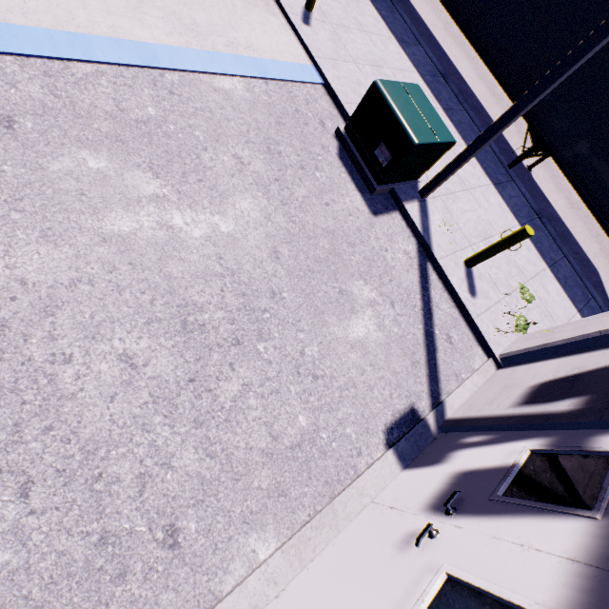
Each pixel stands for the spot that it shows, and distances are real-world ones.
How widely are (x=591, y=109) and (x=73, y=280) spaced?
10.6 metres

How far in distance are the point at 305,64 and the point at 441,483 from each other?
7.73m

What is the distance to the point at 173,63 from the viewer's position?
4.77 m

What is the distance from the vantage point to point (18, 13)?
12.9 ft

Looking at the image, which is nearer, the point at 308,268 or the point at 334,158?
the point at 308,268

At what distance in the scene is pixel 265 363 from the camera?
368cm

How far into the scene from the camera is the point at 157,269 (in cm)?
353

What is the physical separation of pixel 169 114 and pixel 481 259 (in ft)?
18.9

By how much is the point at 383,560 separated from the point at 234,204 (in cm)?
435

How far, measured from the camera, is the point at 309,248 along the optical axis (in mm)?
4633

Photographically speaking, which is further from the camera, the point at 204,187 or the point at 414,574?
the point at 204,187

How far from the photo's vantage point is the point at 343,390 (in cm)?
399

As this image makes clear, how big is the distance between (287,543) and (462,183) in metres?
7.77

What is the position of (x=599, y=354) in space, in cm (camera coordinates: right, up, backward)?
(391, -66, -403)

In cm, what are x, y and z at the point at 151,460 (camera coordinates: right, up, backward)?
(-143, -146, -286)

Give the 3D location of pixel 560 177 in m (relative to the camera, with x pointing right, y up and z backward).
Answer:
(9.45, 4.68, -11.22)

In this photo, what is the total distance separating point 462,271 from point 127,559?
628cm

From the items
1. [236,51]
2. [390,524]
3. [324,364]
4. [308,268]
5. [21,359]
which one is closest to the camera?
[21,359]

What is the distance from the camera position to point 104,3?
460 centimetres

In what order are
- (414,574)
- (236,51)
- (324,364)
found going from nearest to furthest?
(414,574) < (324,364) < (236,51)

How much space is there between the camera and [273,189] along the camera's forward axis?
4.75 m

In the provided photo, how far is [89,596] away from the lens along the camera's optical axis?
2379mm

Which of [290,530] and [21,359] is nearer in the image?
[21,359]
